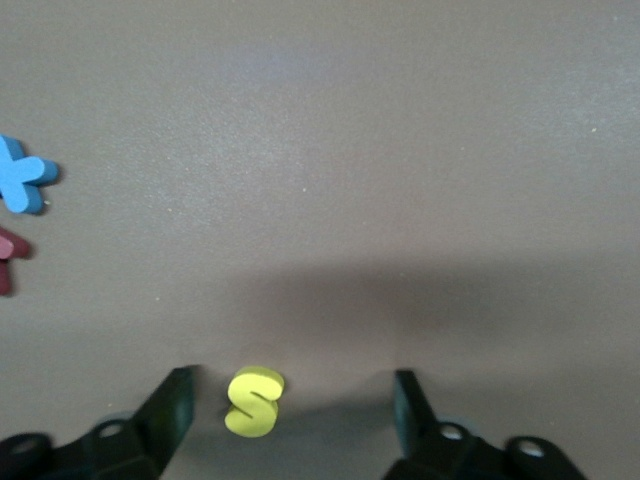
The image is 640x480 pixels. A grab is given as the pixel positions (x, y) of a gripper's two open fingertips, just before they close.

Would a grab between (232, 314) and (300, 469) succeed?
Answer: Yes

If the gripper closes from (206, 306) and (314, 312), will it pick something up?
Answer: No

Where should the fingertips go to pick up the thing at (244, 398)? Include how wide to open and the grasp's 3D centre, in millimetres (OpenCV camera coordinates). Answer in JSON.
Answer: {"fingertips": [[204, 374], [306, 418]], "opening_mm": 43, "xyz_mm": [-26, 60, 150]}

